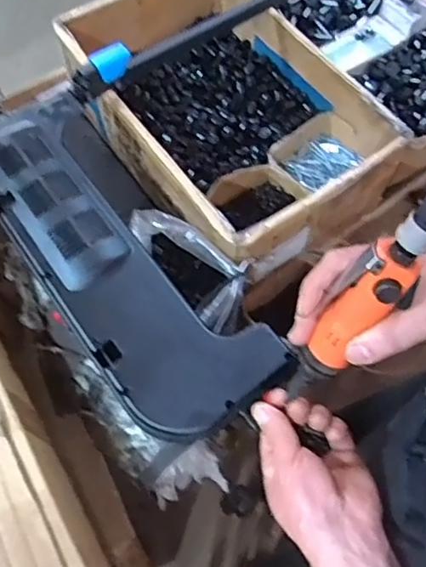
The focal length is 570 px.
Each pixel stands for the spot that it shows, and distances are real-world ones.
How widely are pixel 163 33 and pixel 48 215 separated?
55.5 cm

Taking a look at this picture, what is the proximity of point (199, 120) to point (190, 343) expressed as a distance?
525 mm

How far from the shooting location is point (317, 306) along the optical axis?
17.65 inches

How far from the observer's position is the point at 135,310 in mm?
640

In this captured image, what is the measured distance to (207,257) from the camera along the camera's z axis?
2.536ft

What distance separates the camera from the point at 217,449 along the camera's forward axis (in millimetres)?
887

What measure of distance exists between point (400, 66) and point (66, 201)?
681 millimetres

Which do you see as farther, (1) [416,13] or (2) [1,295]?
(1) [416,13]

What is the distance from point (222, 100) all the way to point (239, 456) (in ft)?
1.952

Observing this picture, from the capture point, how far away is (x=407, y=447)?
1.638ft

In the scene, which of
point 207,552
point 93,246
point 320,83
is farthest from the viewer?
point 207,552

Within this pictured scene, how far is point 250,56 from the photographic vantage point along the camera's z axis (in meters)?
1.013

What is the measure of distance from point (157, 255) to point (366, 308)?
1.394 ft

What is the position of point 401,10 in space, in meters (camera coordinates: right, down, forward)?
(0.366, -0.528, 1.015)

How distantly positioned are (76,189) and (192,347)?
0.244 meters

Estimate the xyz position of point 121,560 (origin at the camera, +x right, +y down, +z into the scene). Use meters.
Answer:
(-0.111, 0.333, 0.763)

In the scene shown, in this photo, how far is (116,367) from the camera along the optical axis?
0.611 meters

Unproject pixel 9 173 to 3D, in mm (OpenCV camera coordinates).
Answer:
(-257, -142, 716)

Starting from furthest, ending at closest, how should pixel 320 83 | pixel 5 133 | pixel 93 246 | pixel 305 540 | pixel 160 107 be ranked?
pixel 160 107, pixel 320 83, pixel 5 133, pixel 93 246, pixel 305 540

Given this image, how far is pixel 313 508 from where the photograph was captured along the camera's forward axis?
18.88 inches

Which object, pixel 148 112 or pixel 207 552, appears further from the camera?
pixel 207 552

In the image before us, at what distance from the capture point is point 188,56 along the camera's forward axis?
103.7cm

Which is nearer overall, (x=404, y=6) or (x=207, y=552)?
(x=404, y=6)
